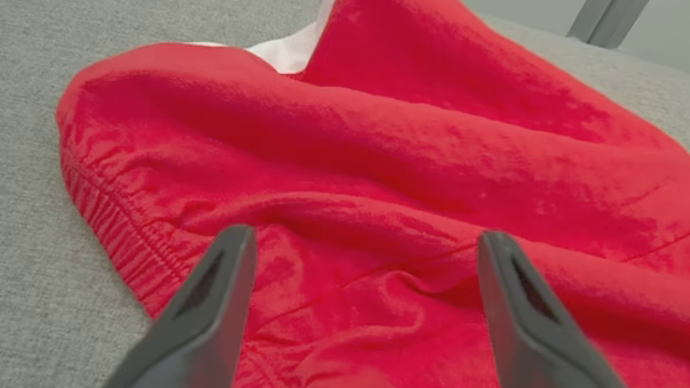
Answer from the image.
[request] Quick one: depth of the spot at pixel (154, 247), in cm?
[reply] 16 cm from the camera.
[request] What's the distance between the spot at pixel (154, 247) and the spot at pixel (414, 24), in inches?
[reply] approx 5 in
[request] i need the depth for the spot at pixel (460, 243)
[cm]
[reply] 17 cm.
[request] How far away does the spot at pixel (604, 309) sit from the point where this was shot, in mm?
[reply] I'd estimate 177 mm.
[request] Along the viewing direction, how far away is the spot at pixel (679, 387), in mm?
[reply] It's roughly 180 mm from the lens.
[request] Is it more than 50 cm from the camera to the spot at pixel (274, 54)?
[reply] no
